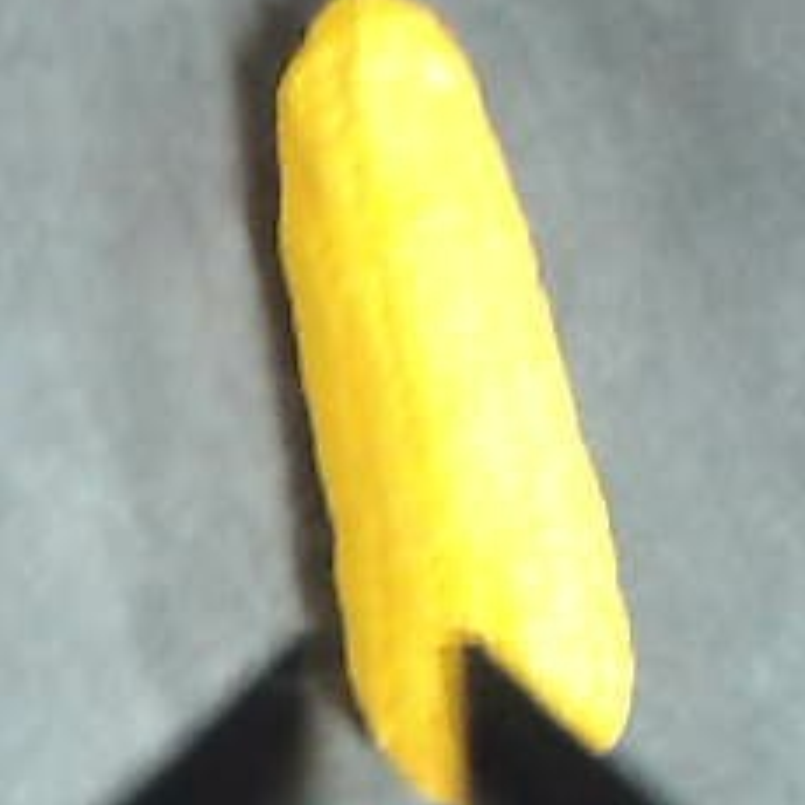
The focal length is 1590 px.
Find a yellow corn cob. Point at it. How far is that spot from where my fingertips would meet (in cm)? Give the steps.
Where the fingertips would meet: pixel (386, 683), depth ~ 13.3 cm
Yellow corn cob: pixel (449, 449), depth ~ 23.7 cm
Forward = object depth - fingertip depth = 23.7 - 13.3 = 10.4 cm
Right of the fingertips ~ 0.9 cm
Down from the fingertips ~ -1.4 cm
Distance = sqrt(forward**2 + right**2 + down**2) = sqrt(10.4**2 + 0.9**2 + (-1.4)**2) = 10.5 cm
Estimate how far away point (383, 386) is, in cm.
23.9
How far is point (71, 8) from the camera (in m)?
0.25
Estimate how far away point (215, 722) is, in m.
0.11
